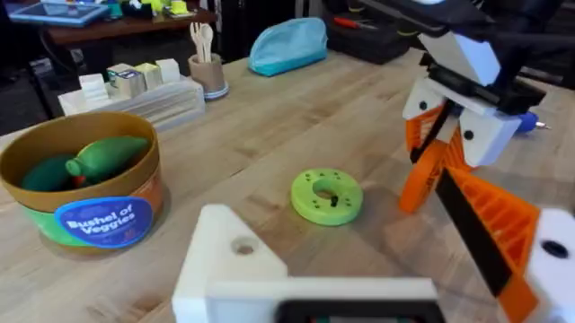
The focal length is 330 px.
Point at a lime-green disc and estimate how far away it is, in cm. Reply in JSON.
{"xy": [326, 189], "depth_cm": 42.3}
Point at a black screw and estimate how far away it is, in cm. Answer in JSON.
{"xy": [555, 249], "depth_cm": 10.7}
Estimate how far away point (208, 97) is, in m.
0.605
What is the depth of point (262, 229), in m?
0.373
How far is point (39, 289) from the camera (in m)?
0.302
